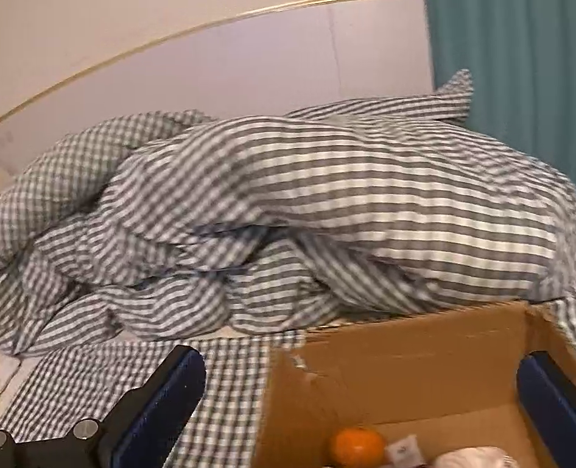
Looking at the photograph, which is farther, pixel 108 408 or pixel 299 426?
pixel 108 408

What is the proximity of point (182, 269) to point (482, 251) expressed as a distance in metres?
0.45

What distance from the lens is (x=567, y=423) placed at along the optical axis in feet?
0.21

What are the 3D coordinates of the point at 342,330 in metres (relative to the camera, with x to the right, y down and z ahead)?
(0.048, 0.087, 0.329)

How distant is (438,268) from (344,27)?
3.706 feet

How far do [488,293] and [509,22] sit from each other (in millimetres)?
1325

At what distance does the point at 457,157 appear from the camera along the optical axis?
1.323ft

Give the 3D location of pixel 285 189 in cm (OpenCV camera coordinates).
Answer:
(-0.3, -4.8, 41.1)

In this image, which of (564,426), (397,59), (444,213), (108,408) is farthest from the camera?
(397,59)

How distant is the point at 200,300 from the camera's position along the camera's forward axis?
23.96 inches

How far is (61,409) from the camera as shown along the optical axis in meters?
0.52

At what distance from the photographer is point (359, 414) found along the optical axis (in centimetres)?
37.2

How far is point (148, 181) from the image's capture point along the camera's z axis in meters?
0.54

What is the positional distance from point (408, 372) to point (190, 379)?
28.7cm

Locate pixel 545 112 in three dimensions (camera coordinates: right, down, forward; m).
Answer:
(1.048, -0.527, 1.243)

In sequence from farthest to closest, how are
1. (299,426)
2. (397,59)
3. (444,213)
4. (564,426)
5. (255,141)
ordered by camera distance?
(397,59) > (255,141) > (444,213) > (299,426) > (564,426)

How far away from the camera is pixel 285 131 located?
0.43 meters

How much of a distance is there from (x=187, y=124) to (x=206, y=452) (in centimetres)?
58.0

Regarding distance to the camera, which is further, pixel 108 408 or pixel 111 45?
pixel 111 45

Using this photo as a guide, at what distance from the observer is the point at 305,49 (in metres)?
1.22

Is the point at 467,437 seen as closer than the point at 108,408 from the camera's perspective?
Yes

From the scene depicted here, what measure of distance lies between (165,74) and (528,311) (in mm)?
1419

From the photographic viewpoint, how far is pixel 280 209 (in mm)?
438
